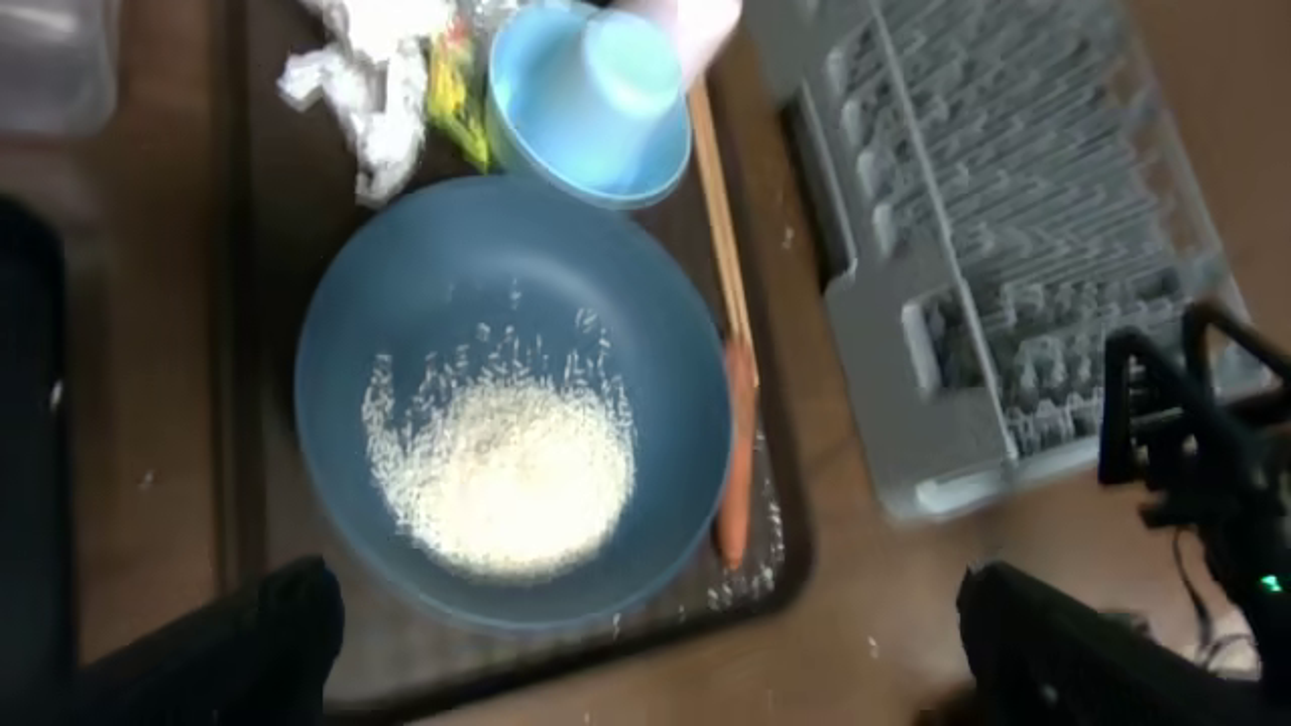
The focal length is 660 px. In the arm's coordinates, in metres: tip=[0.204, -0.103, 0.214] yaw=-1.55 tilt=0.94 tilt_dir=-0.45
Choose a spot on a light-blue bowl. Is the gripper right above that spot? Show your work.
Light-blue bowl: pixel (666, 162)
Spot straight below the gripper: (369, 595)
Offset right in the picture ≈ 0.116 m
Offset up in the picture ≈ 0.231 m
Picture right, in the arm's axes = (cos(yaw), sin(yaw)) = (cos(-1.55), sin(-1.55)) = (0.021, -1.000)
Picture up, in the arm's axes = (-sin(yaw), cos(yaw)) = (1.000, 0.021)
Move = offset right × picture right + offset up × picture up = 0.116 × (0.021, -1.000) + 0.231 × (1.000, 0.021) = (0.233, -0.111) m
Goal = tip + move = (0.204, -0.103) + (0.233, -0.111) = (0.437, -0.214) m
Distance to move = √(0.233² + (-0.111)²) = 0.258 m
Lined up (within 0.02 m)? 0.258 ≥ 0.02, so no
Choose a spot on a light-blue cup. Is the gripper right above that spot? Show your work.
Light-blue cup: pixel (590, 122)
Spot straight below the gripper: (369, 595)
Offset right in the picture ≈ 0.059 m
Offset up in the picture ≈ 0.219 m
Picture right, in the arm's axes = (cos(yaw), sin(yaw)) = (cos(-1.55), sin(-1.55)) = (0.021, -1.000)
Picture up, in the arm's axes = (-sin(yaw), cos(yaw)) = (1.000, 0.021)
Move = offset right × picture right + offset up × picture up = 0.059 × (0.021, -1.000) + 0.219 × (1.000, 0.021) = (0.220, -0.054) m
Goal = tip + move = (0.204, -0.103) + (0.220, -0.054) = (0.424, -0.157) m
Distance to move = √(0.220² + (-0.054)²) = 0.227 m
Lined up (within 0.02 m)? 0.227 ≥ 0.02, so no
